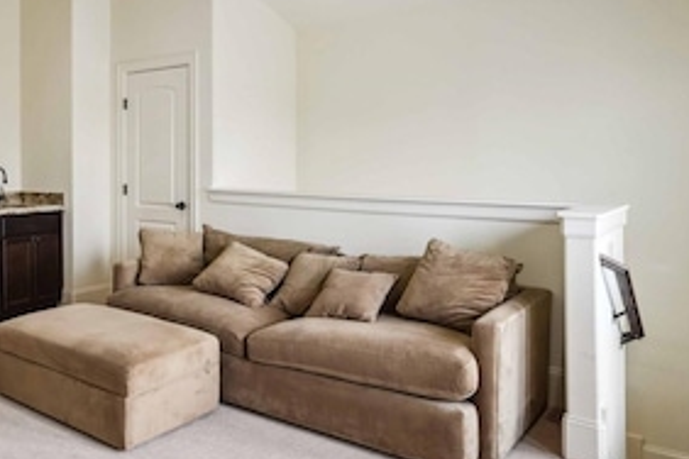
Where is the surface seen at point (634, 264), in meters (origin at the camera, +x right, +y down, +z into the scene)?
(1.76, 0.19, 4.76)

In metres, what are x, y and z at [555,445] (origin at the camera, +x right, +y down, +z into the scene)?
(0.90, 0.97, 3.39)

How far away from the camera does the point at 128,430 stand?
112 inches

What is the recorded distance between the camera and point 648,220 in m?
4.71

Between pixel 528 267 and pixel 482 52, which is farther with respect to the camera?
pixel 482 52

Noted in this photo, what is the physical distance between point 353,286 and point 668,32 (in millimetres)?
2695

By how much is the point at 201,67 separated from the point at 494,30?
2172 mm

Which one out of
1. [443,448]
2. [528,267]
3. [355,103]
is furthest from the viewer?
[355,103]

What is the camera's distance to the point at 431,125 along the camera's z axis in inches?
211

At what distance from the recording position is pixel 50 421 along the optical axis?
10.1ft

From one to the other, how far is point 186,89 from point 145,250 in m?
1.40

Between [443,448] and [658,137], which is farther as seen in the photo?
[658,137]

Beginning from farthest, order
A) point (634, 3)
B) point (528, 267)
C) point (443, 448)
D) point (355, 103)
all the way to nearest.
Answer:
point (355, 103)
point (634, 3)
point (528, 267)
point (443, 448)

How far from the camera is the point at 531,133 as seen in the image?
501 cm

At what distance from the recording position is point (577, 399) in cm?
321

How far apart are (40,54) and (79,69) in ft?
1.59

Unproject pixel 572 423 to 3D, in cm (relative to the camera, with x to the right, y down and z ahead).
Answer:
(93, 82, 322)

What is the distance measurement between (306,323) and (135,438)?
39.5 inches

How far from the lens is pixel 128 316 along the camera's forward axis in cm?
348

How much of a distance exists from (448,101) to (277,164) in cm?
148

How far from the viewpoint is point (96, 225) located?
525 centimetres

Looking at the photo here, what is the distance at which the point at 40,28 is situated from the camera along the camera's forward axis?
506 cm
